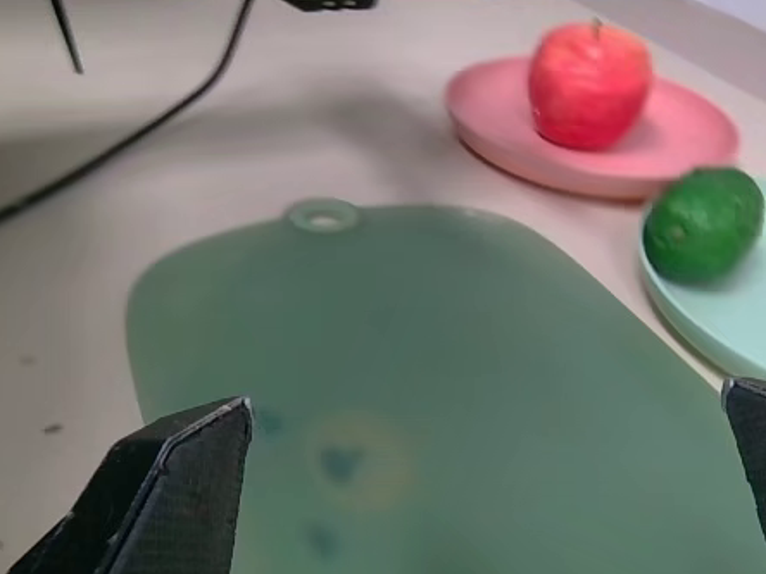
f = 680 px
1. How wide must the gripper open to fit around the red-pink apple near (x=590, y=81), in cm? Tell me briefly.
Edge to edge, the red-pink apple near (x=590, y=81) spans 7.6 centimetres.
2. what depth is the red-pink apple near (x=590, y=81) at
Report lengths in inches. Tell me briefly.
Relative to the camera, the red-pink apple near (x=590, y=81) sits at a depth of 16.2 inches.
